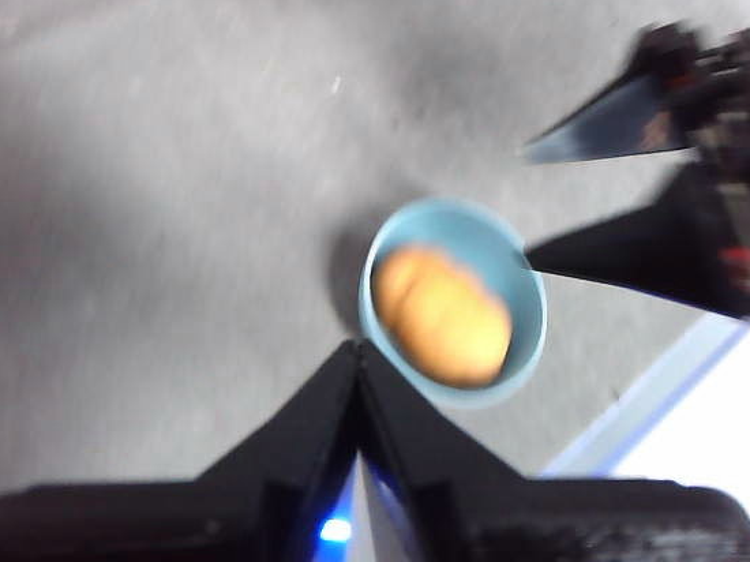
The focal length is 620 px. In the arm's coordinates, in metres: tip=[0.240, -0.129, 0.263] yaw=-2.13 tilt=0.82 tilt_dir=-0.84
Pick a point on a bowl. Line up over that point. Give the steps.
Bowl: at (510, 250)
Spot straight below the gripper: (229, 469)
Error right in the image ~ 0.163 m
Error up in the image ~ 0.130 m
Image right, in the arm's axes = (cos(yaw), sin(yaw)) = (cos(-2.13), sin(-2.13)) = (-0.531, -0.848)
Image up, in the arm's axes = (-sin(yaw), cos(yaw)) = (0.848, -0.531)
Move = error right * image right + error up * image up = 0.163 * (-0.531, -0.848) + 0.130 * (0.848, -0.531) = (0.024, -0.207) m
Goal = tip + move = (0.240, -0.129) + (0.024, -0.207) = (0.264, -0.336) m
Distance to move = sqrt(0.024**2 + (-0.207)**2) = 0.208 m
Lined up before moving (within 0.02 m)? 0.208 >= 0.02, so no
